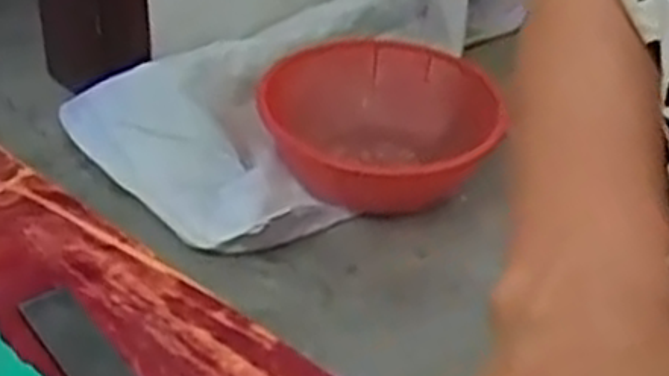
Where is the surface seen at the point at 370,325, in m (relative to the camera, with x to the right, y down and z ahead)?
(0.047, 0.179, 1.373)

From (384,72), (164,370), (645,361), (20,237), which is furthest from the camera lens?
(384,72)

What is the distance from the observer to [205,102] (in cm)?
162.9

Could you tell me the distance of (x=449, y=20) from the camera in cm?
206.7

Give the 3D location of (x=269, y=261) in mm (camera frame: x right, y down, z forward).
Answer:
(-91, 102, 1459)

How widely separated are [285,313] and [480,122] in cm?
47.4

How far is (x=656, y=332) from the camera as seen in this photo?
0.253m

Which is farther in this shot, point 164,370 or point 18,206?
point 18,206

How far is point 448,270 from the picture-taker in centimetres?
144.2

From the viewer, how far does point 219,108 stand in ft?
5.377

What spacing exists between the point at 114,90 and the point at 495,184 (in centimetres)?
58.9

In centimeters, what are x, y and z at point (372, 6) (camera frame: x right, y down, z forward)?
(7.1, -34.5, 202.7)

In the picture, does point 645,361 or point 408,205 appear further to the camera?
point 408,205

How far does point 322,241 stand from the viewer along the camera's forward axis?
1.501 meters

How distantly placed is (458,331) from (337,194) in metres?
0.287

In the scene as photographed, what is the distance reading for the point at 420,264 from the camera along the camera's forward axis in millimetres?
1468

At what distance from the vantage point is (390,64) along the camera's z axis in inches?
68.91

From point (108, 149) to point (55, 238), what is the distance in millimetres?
1163

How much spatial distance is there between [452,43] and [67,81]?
2.458 feet

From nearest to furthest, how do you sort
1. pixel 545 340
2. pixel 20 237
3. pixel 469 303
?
pixel 545 340 → pixel 20 237 → pixel 469 303

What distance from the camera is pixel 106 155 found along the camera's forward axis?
151.7 centimetres

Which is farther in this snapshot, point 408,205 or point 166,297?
point 408,205

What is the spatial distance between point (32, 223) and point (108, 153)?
1155mm
